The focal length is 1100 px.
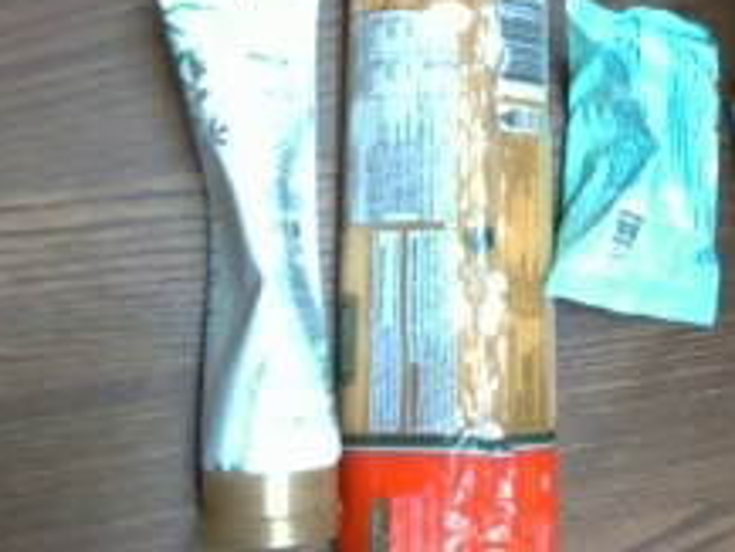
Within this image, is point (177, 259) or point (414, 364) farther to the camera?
point (177, 259)

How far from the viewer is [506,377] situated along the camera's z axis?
41.1cm

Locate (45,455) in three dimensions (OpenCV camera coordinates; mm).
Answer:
(-113, 64, 419)

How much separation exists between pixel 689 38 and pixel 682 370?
0.140 metres

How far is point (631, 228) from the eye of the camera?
1.400 feet

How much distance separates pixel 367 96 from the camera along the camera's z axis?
0.420m

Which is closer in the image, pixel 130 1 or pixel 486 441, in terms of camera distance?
pixel 486 441

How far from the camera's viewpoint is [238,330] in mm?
391

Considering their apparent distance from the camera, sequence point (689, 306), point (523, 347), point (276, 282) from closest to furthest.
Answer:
point (276, 282) < point (523, 347) < point (689, 306)

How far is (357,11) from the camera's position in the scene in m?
0.430

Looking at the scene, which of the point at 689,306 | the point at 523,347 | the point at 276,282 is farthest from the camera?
the point at 689,306

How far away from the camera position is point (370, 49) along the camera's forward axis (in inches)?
16.62

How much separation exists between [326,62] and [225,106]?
7.3 cm

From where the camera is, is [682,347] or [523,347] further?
[682,347]

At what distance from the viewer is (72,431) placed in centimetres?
42.1

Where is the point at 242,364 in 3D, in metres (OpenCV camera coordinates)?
(-0.041, 0.030, 0.385)

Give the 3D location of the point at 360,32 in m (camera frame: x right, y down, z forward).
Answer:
(-0.002, -0.094, 0.427)

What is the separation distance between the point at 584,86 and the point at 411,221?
0.320 ft

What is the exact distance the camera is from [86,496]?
16.50 inches

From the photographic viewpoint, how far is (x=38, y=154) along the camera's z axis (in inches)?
16.87

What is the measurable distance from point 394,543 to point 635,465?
11.4 cm

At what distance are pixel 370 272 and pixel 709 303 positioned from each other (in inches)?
5.76

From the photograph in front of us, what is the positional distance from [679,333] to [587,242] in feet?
0.228
